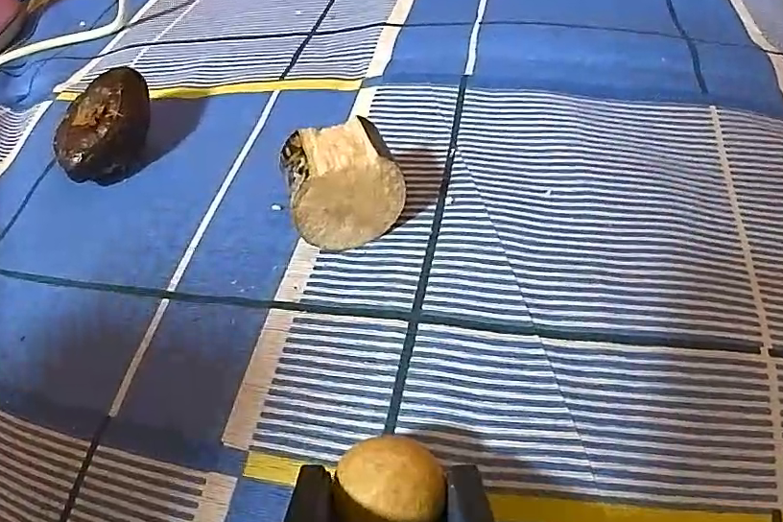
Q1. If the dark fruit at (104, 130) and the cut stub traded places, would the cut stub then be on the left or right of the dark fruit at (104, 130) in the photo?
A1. left

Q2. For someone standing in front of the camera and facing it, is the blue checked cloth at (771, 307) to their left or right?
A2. left

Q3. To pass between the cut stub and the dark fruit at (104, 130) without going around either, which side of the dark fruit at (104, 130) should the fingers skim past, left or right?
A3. right

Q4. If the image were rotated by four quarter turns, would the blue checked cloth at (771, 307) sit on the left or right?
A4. right

